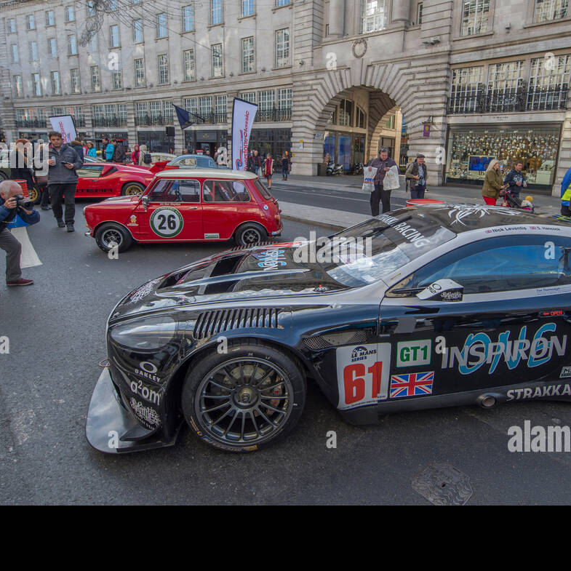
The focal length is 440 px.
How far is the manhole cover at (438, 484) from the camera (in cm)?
250.2
